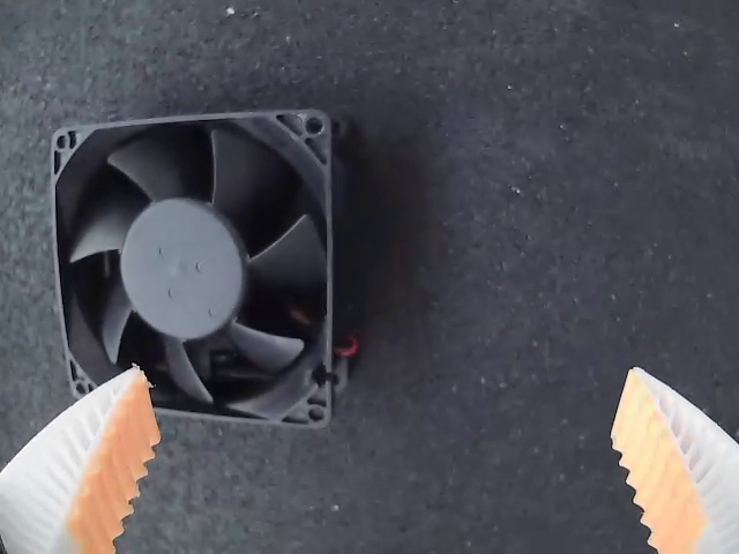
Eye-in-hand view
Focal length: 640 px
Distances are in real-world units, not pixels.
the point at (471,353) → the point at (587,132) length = 82 mm
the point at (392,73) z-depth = 189 mm
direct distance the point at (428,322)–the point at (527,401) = 44 mm
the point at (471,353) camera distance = 208 mm
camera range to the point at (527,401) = 210 mm
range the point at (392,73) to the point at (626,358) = 122 mm
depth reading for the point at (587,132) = 186 mm
